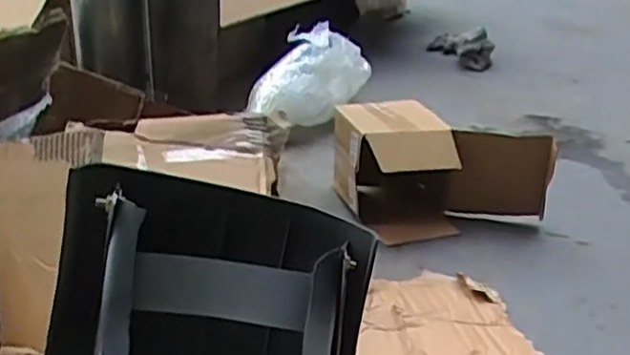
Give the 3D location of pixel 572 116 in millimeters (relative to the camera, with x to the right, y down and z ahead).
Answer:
(572, -135, 1480)

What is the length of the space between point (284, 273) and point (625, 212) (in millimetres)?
751

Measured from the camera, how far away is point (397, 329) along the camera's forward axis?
798 mm

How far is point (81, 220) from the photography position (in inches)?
22.88

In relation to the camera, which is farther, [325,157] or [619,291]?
[325,157]

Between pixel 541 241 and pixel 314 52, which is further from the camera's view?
pixel 314 52

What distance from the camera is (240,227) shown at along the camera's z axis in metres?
0.599

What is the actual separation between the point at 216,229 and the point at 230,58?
1.024 metres

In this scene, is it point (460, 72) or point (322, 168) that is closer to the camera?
point (322, 168)

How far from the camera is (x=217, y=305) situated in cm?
58.5

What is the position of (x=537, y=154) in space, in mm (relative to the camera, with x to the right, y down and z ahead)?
(331, -35, 988)

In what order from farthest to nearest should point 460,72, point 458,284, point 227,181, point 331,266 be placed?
point 460,72
point 458,284
point 227,181
point 331,266

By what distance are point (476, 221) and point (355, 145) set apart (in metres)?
0.243

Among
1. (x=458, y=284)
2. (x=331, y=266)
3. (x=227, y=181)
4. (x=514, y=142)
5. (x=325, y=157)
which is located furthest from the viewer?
(x=325, y=157)

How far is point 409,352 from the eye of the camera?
765mm

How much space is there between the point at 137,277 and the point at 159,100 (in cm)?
41.3

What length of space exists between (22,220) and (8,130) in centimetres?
56.7

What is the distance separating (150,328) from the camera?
59.3 cm

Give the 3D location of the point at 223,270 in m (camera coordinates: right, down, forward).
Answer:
(-0.080, 0.081, 0.582)

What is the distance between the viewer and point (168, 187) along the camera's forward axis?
0.600 meters

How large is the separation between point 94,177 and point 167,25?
399 mm

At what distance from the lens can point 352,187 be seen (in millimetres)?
1016

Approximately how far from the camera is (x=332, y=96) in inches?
51.59
